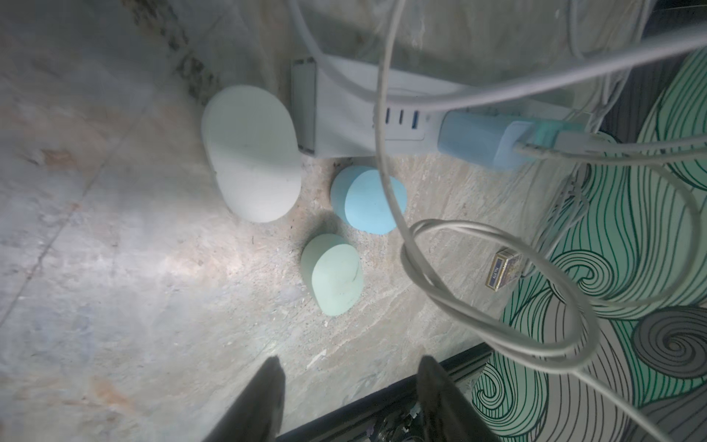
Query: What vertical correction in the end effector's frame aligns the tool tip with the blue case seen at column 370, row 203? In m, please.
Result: up by 0.025
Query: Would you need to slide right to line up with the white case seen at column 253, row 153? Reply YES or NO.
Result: NO.
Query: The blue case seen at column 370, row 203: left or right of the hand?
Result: right
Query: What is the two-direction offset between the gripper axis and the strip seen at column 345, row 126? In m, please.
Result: left by 0.002, up by 0.073
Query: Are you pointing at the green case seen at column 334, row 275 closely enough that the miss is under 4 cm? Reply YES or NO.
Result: YES.
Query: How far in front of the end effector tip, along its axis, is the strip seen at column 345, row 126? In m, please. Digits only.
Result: 0.075
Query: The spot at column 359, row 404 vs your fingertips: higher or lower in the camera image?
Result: Lower.
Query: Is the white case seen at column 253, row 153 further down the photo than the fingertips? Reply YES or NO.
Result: NO.
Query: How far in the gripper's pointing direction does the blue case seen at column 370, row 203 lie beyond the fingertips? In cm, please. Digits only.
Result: 9.3
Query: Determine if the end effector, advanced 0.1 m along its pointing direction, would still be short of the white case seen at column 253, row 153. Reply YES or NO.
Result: NO.
